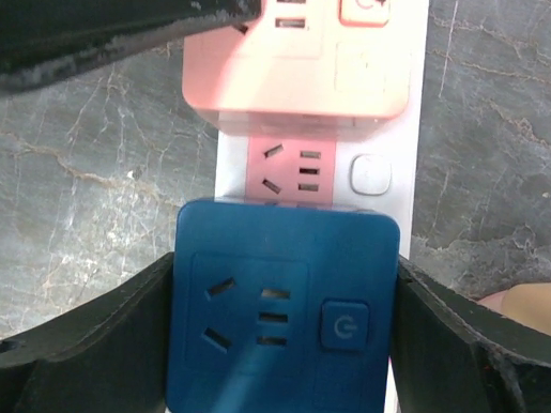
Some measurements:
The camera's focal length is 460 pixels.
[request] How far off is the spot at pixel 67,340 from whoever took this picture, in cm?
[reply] About 8.0 centimeters.
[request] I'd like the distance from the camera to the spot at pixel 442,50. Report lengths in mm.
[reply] 207 millimeters or so.
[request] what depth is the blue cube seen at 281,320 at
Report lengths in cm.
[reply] Around 11.8 centimeters.
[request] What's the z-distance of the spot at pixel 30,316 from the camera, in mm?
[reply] It's roughly 211 millimeters from the lens.
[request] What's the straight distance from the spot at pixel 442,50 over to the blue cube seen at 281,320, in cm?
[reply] roughly 15.2 centimeters
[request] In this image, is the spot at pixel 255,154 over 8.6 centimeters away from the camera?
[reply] Yes.
